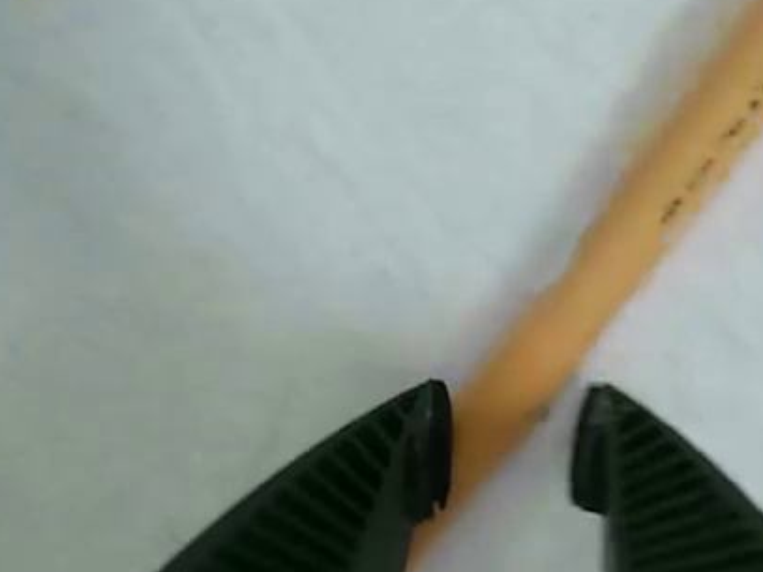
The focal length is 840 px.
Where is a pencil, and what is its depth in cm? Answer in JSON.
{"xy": [715, 160], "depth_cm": 13.0}
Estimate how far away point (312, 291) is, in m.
0.148
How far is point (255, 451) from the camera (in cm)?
15.7
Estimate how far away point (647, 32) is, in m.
0.132
